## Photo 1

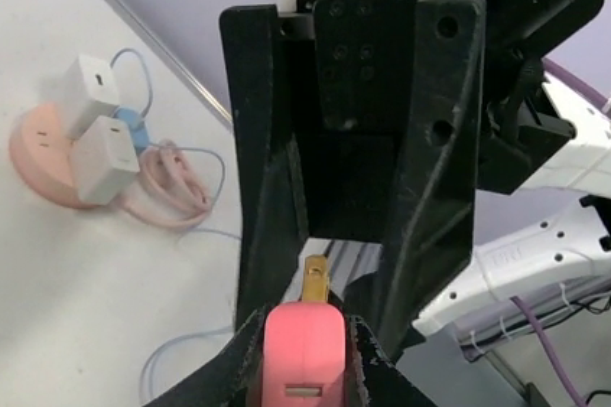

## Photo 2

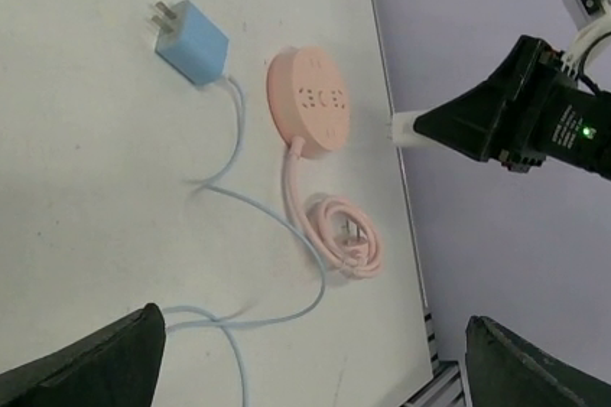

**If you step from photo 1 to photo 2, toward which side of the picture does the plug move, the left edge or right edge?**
Right edge.

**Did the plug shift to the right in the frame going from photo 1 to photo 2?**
Yes.

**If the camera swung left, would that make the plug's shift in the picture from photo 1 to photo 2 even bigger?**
Yes.

